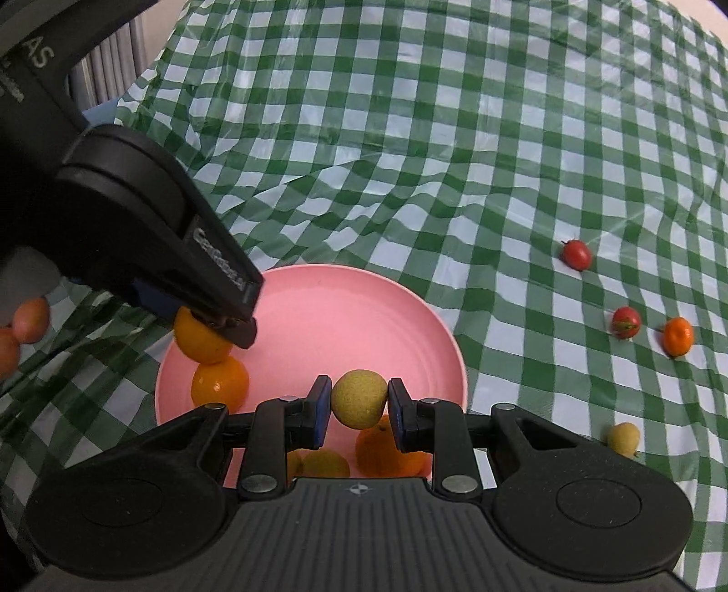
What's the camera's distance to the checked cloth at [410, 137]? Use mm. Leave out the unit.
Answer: 425
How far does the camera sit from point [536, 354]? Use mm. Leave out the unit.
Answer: 241
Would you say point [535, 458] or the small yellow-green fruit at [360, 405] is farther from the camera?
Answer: small yellow-green fruit at [360, 405]
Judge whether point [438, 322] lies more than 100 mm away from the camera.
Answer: Yep.
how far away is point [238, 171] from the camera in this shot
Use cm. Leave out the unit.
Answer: 41.5
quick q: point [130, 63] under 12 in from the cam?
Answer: Nope.
